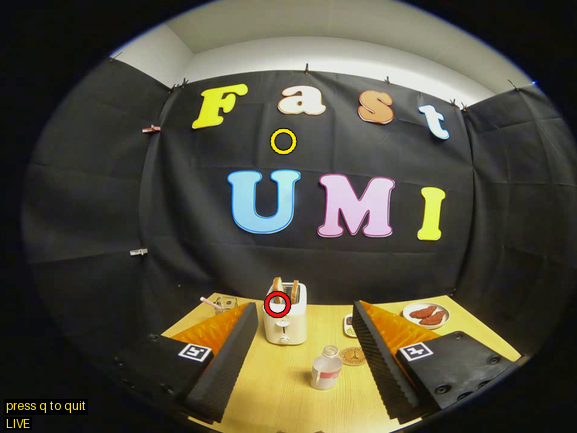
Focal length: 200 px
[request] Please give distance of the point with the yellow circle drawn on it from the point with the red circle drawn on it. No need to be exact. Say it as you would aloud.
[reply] seventy-six centimetres
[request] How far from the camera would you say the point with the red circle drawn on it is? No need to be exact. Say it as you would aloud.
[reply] fifty-three centimetres
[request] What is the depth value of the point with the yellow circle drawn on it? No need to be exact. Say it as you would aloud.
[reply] eighty-four centimetres
